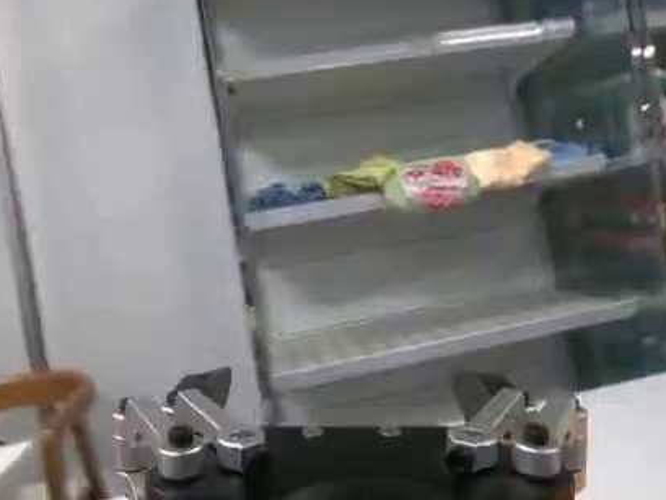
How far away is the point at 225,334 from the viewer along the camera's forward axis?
170.8 cm

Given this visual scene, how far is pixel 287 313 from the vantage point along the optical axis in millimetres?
1571

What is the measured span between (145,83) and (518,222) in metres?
1.252

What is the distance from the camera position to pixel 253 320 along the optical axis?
1090 mm

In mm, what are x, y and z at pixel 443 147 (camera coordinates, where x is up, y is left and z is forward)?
(316, -339, 1668)

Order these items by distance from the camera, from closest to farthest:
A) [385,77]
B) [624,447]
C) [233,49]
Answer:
[624,447]
[385,77]
[233,49]

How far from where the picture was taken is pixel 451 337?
127.8 centimetres

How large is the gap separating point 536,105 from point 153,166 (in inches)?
46.74

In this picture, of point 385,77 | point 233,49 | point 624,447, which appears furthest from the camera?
point 233,49

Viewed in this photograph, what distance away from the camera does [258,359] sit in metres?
1.093

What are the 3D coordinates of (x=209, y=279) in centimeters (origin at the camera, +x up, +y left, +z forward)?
(-9.4, 39.6, 170.3)

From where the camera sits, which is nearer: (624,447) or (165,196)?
(624,447)

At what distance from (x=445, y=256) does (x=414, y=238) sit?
0.363 feet

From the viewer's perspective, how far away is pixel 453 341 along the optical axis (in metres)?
1.258

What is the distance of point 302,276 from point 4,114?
1.074 m

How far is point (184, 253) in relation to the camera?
1.703 m

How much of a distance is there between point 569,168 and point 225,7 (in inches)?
41.92

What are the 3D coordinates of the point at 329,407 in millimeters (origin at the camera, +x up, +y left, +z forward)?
(-455, 11, 1555)

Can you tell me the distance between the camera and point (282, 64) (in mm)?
1226

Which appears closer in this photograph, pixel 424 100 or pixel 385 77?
pixel 385 77

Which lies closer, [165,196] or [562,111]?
[562,111]

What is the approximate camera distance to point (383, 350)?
1.258 metres

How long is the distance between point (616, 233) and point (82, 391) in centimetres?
141.9
